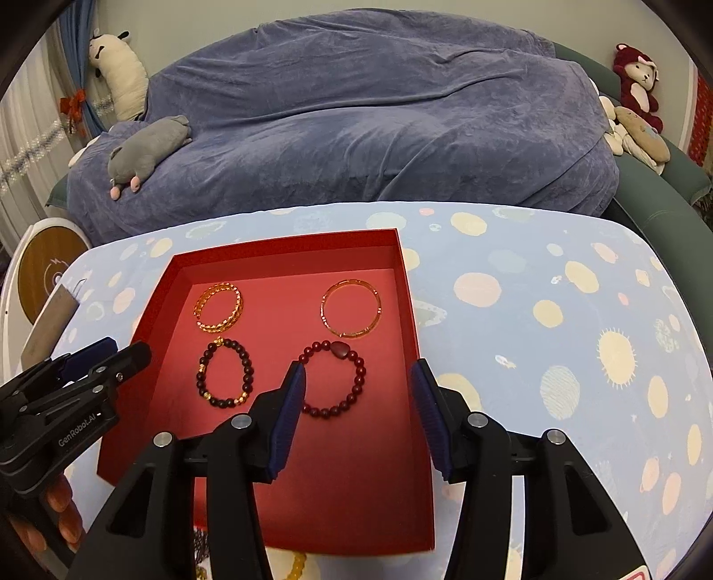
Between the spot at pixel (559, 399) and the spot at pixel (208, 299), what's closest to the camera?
It looks like the spot at pixel (559, 399) is nearer.

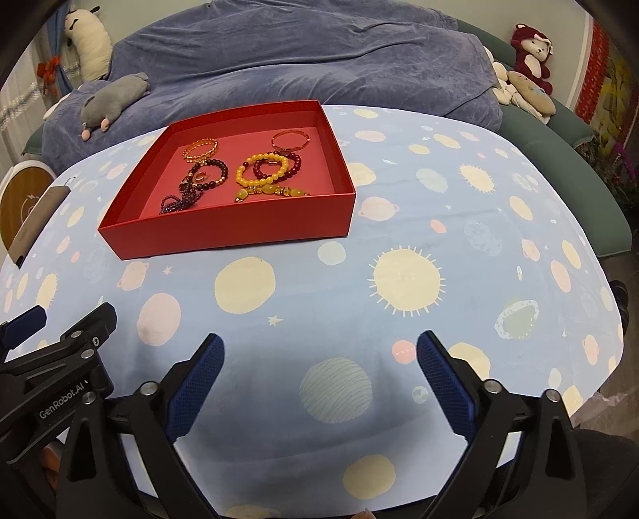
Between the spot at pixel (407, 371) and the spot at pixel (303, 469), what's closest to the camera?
It looks like the spot at pixel (303, 469) is nearer.

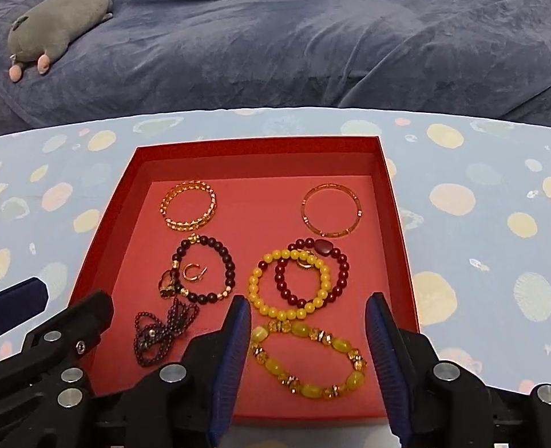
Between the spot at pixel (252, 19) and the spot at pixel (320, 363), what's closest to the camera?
It looks like the spot at pixel (320, 363) is nearer.

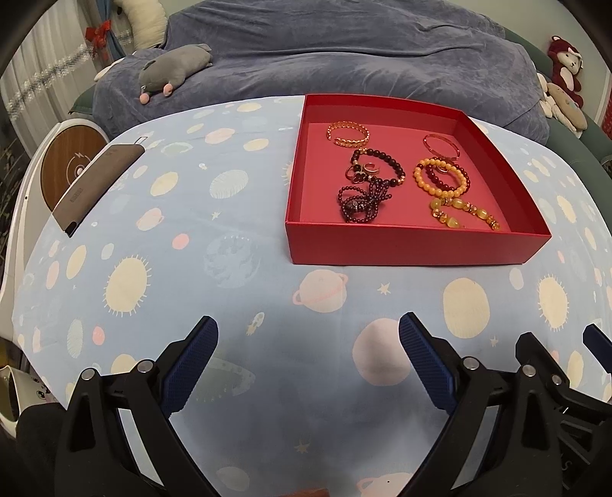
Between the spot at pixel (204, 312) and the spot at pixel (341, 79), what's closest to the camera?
It looks like the spot at pixel (204, 312) is nearer.

